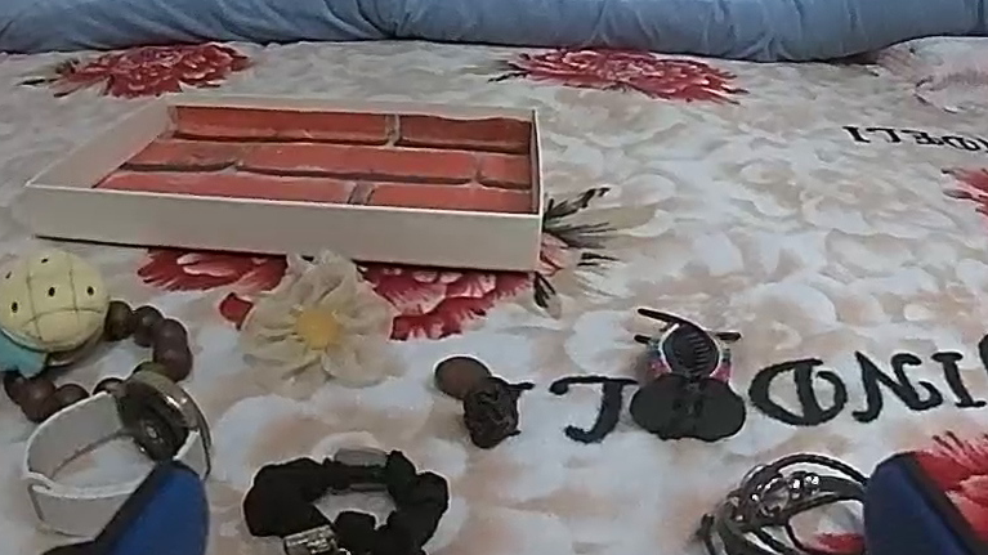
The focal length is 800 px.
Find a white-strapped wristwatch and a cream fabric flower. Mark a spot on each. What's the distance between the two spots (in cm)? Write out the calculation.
White-strapped wristwatch: pixel (146, 407), depth ≈ 27.4 cm
Cream fabric flower: pixel (325, 326), depth ≈ 34.8 cm
Offset in the image plane ≈ 6.0 cm
Depth offset = 34.8 - 27.4 = 7.4 cm
Total distance = sqrt(offset in the image plane^2 + depth offset^2) = sqrt(6.0^2 + 7.4^2) = 9.5 cm
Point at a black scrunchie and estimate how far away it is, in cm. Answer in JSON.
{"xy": [282, 506], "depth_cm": 24.6}
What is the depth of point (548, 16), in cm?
103.5
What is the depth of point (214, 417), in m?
0.311
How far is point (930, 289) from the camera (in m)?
0.443
